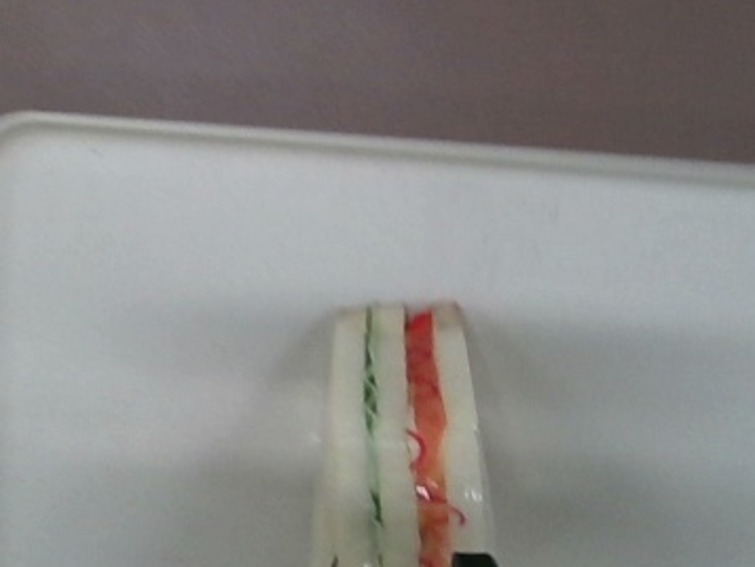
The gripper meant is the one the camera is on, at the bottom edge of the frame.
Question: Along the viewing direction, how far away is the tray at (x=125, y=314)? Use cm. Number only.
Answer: 33.0

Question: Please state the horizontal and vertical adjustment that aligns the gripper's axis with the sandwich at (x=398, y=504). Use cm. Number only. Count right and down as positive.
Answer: 5.3, 3.2

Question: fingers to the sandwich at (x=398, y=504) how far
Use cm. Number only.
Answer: 12.0

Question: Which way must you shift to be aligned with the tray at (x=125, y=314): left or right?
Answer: left

